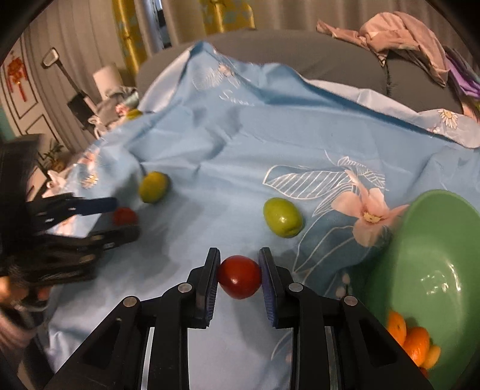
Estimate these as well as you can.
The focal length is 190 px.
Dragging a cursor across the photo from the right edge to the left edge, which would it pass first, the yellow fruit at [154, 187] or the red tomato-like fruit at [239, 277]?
the red tomato-like fruit
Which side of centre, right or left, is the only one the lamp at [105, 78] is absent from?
right
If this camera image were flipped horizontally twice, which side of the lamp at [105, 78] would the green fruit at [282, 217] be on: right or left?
right
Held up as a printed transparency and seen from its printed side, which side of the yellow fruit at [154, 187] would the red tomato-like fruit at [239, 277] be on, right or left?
right
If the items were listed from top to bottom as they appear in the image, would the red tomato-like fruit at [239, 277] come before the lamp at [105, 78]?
no
